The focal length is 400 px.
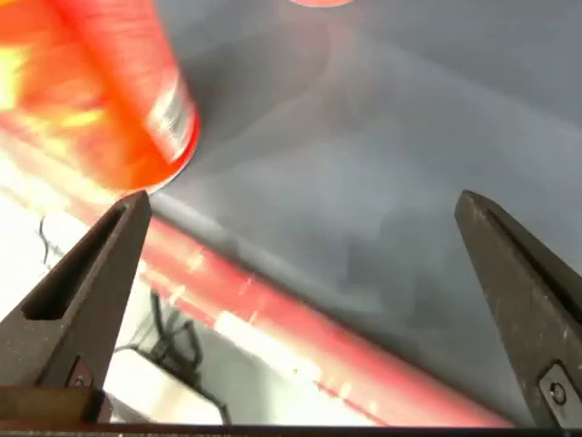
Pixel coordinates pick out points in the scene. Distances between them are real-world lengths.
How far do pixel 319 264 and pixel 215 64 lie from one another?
0.407 feet

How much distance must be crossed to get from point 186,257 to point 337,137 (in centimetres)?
9.6

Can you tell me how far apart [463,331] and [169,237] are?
0.135 m

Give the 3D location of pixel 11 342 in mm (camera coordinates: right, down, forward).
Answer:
(-51, 23, 70)

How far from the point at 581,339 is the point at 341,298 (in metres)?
0.104

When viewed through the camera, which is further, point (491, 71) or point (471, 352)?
point (491, 71)

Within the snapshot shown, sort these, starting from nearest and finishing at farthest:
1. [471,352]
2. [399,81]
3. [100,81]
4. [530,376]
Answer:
[530,376] → [100,81] → [471,352] → [399,81]

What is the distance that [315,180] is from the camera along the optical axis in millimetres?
195

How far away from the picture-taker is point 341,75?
8.59 inches

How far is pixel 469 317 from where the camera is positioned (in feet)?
0.577

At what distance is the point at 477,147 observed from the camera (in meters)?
0.206

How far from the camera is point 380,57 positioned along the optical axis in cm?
22.4

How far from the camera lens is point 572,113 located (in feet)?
0.708

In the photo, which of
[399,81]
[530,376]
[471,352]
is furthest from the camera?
[399,81]

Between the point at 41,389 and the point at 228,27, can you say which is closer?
the point at 41,389

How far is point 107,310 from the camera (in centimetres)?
9.3

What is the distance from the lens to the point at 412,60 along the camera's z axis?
224 millimetres

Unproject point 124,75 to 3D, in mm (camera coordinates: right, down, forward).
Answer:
(-55, -47, 130)

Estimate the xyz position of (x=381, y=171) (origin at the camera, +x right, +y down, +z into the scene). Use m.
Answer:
(0.044, -0.023, 0.199)

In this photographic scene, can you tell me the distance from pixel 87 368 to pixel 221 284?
0.097m

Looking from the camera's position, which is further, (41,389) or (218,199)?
(218,199)

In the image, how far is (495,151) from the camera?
20.6cm
